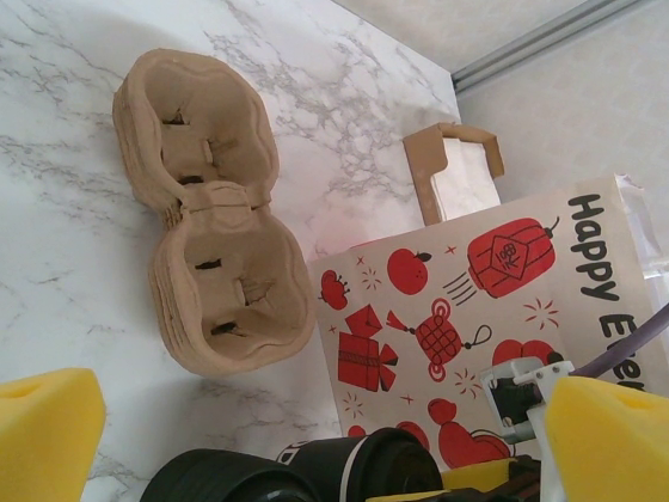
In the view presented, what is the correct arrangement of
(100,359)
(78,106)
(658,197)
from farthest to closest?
(658,197)
(78,106)
(100,359)

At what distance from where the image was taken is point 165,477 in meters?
0.29

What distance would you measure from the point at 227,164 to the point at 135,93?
91 millimetres

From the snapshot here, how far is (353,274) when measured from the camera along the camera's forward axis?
41.6 centimetres

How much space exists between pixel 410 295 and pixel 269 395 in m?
0.14

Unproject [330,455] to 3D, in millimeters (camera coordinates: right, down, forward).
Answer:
(-3, 136, 309)

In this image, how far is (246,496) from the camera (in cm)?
24.8

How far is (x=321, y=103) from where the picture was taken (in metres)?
0.53

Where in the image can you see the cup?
(353,475)

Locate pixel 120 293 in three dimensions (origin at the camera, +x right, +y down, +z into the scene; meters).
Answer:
(-0.146, 0.029, 0.314)

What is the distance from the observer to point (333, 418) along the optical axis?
43.3cm

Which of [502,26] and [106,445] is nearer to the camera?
[106,445]

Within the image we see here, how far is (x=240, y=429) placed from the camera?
0.36m

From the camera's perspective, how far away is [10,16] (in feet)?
0.99

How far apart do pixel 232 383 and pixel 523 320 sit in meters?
0.22

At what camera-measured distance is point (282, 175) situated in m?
0.46

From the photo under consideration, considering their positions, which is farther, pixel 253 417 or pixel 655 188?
pixel 655 188

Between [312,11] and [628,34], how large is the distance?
50.3 cm
